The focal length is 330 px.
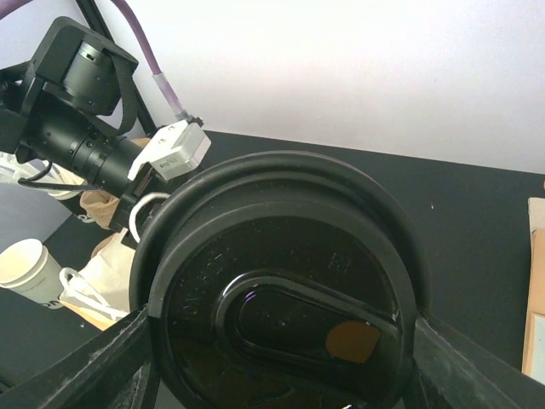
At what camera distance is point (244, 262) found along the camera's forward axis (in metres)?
0.085

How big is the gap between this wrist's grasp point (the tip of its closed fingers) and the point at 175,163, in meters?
0.212

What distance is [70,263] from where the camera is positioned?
71.7cm

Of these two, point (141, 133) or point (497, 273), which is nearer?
point (497, 273)

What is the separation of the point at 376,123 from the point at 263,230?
2.352 feet

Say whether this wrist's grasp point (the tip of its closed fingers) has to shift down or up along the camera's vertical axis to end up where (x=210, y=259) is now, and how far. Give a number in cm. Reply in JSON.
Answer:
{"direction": "up", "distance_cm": 2.0}

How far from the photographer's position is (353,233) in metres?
0.080

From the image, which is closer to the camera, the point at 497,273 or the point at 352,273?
the point at 352,273

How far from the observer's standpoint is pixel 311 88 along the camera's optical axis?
2.404 ft

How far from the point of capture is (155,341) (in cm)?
8.7

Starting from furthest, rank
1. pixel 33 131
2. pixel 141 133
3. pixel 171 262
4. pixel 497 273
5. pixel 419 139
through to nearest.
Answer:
pixel 141 133
pixel 419 139
pixel 497 273
pixel 33 131
pixel 171 262

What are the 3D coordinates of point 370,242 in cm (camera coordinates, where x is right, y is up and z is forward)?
(2.4, -0.9, 8.0)

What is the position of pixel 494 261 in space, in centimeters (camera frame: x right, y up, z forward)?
(38.0, -9.4, 55.6)

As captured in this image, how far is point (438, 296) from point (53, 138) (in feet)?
1.843

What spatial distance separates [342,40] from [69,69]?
1.669 feet

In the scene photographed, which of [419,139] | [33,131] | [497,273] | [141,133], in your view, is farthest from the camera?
[141,133]

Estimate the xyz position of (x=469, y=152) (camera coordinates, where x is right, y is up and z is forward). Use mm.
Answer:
(418, 112, 689)

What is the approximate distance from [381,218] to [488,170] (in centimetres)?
73.5

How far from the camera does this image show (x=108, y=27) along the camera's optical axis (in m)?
0.845

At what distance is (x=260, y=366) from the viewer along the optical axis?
89mm

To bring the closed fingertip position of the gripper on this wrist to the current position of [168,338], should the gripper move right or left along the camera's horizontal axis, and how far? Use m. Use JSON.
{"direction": "left", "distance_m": 0.029}

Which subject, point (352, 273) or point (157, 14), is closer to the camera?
point (352, 273)

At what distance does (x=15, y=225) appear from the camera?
0.725 metres

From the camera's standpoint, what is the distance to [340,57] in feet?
2.149

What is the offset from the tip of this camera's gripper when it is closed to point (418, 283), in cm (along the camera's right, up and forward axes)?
(4.1, 1.1, 0.1)

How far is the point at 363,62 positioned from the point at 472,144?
28.0cm

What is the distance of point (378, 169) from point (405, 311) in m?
0.702
